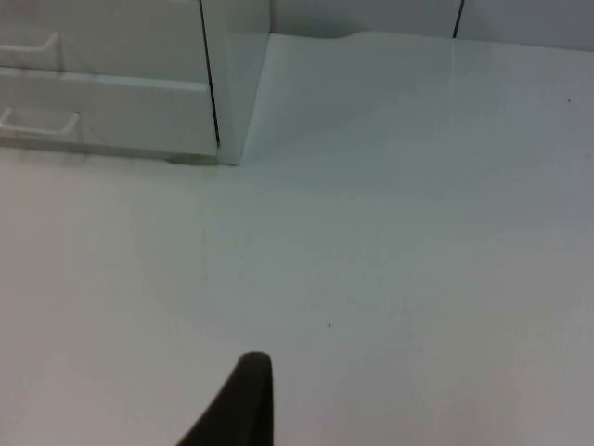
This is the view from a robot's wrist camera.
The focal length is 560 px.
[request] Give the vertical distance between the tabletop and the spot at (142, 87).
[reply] Its height is 9.4 cm.
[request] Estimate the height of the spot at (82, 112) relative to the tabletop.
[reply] Its height is 6.2 cm.
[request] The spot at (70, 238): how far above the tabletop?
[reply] Its height is 0.0 cm.
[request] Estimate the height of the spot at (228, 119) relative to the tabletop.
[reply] It's 5.9 cm up.
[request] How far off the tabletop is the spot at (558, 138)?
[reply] It's 0.0 cm up.
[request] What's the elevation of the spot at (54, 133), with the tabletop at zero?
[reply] Its height is 4.4 cm.
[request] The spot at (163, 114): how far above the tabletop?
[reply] Its height is 6.5 cm.
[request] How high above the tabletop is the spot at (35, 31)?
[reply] Its height is 13.9 cm.
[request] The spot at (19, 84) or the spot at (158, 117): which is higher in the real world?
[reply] The spot at (19, 84) is higher.
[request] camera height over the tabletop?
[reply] The camera is at 39.1 cm.
